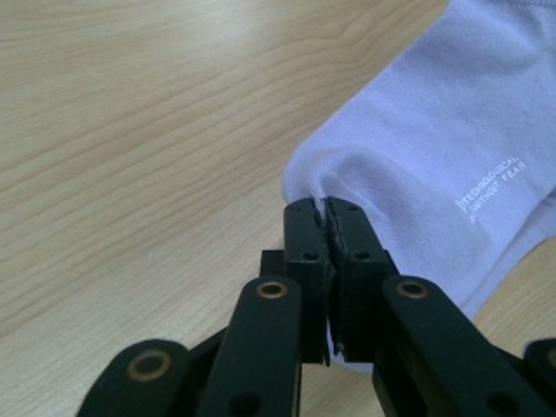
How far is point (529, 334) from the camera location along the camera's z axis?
17.6cm

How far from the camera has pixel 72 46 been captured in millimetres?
225

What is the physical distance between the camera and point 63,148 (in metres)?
0.19

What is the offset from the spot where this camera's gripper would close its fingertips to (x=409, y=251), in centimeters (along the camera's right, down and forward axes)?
(3.1, 0.6, 0.7)

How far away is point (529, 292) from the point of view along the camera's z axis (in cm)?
18.6

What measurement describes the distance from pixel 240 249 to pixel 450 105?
0.11 metres

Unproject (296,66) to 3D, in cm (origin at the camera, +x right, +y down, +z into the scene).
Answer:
(1.2, -9.0, 24.0)

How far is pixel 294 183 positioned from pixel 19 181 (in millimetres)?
142

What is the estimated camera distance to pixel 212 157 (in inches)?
7.90

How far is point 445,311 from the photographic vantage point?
0.215ft

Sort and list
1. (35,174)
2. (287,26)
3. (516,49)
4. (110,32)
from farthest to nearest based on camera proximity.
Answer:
1. (287,26)
2. (110,32)
3. (35,174)
4. (516,49)

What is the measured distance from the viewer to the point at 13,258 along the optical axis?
0.16 m

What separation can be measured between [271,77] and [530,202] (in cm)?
15.6

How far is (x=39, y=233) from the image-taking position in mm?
170

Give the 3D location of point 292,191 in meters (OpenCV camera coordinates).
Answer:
(0.005, -0.005, 0.122)

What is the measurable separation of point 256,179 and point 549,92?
13.6 centimetres

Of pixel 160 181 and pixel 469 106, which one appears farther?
pixel 160 181

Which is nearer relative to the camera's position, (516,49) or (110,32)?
(516,49)

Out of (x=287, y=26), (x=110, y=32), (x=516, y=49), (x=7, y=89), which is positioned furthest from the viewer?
(x=287, y=26)

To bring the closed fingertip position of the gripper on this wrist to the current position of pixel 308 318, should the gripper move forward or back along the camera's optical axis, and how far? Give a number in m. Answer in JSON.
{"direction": "back", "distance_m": 0.032}

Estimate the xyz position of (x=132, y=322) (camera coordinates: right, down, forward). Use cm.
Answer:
(-6.1, 4.8, 15.8)

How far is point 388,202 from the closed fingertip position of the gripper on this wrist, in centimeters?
2.8

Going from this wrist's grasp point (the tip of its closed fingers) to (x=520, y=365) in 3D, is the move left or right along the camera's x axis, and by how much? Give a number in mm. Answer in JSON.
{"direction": "right", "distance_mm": 28}

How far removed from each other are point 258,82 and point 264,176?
0.221ft

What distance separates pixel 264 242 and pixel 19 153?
0.13m

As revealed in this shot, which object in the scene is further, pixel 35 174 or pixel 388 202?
pixel 35 174

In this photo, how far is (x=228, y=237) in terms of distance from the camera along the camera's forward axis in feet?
0.59
